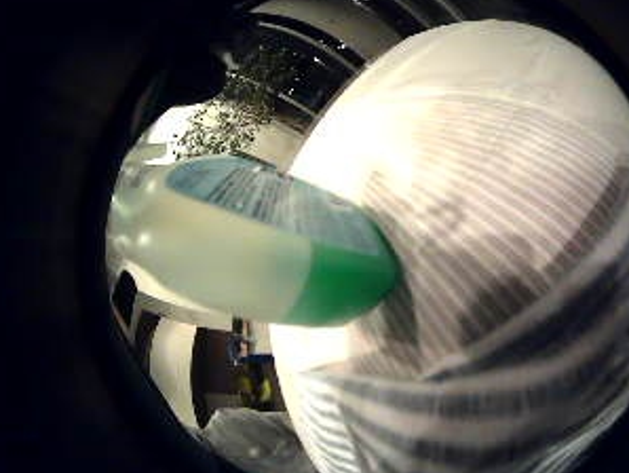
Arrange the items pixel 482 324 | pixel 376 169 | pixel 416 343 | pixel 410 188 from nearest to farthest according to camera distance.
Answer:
pixel 482 324, pixel 416 343, pixel 410 188, pixel 376 169

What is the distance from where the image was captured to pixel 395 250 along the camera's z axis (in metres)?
0.081

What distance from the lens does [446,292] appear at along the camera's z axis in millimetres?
51

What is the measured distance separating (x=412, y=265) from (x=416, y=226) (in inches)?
0.75

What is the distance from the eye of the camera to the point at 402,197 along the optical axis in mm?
86

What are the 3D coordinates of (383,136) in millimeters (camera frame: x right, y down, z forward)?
(52, -87, 124)

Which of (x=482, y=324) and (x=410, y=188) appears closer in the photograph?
(x=482, y=324)

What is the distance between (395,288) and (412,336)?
0.025 meters

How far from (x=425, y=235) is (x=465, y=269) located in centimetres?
2.5

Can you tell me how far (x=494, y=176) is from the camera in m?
0.041

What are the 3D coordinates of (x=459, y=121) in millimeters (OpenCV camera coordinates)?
(78, -72, 61)

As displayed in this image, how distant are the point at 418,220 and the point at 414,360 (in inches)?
2.60

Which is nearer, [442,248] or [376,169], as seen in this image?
[442,248]

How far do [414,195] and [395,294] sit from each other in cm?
5.3

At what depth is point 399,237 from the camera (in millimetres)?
80

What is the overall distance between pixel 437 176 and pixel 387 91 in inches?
6.51

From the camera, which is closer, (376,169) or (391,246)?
(391,246)

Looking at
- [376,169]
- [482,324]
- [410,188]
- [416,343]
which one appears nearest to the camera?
[482,324]

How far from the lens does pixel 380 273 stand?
7.0cm

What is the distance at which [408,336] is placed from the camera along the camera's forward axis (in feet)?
0.193

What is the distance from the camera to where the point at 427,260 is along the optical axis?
0.205 ft

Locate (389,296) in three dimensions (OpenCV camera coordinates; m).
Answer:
(0.035, 0.030, 0.075)

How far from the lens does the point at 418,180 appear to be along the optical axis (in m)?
0.079
